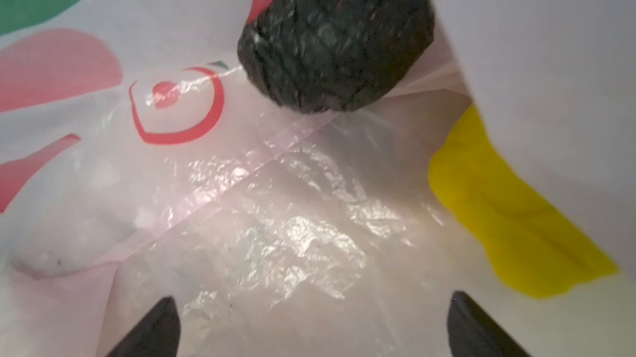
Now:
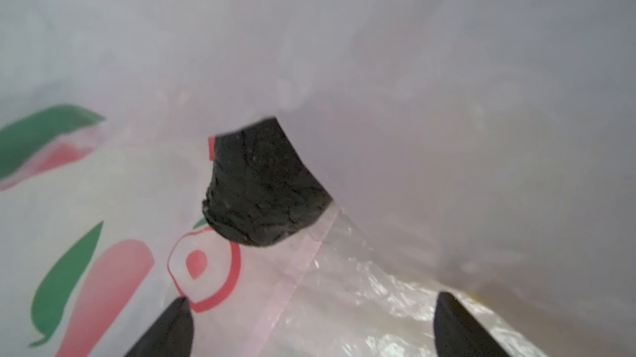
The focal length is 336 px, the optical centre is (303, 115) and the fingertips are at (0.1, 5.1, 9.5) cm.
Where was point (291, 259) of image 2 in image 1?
[276, 134]
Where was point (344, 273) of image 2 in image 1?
[326, 166]
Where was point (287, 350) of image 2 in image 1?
[239, 209]
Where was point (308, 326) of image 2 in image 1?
[269, 198]
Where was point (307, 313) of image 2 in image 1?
[272, 187]
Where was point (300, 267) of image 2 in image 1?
[282, 144]
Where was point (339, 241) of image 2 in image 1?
[334, 137]
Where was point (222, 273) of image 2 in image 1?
[193, 117]
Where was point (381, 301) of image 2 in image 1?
[349, 205]
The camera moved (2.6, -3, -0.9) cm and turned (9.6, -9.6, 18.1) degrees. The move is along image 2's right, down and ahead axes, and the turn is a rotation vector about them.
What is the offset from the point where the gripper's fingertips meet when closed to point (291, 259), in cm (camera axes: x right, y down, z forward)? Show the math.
In image 1: (276, 134)
Lens distortion: small, but non-square pixels can throw off triangulation
Depth by eye ~ 18.0 cm
Right of the camera ~ -0.7 cm
Down from the camera ~ 7.2 cm
From the fingertips = (right, down, depth) - fingertips = (-0.7, 7.2, 18.0) - (0.1, 5.1, 9.5) = (-0.8, 2.1, 8.5) cm
Between the fingers? no
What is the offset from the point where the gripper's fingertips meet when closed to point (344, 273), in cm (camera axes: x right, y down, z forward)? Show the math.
In image 1: (326, 166)
Lens distortion: small, but non-square pixels can throw off triangulation
Depth by eye ~ 16.8 cm
Right of the camera ~ 2.0 cm
Down from the camera ~ 7.3 cm
From the fingertips = (right, down, depth) - fingertips = (2.0, 7.3, 16.8) - (0.1, 5.1, 9.5) = (1.9, 2.2, 7.3) cm
Between the fingers? no
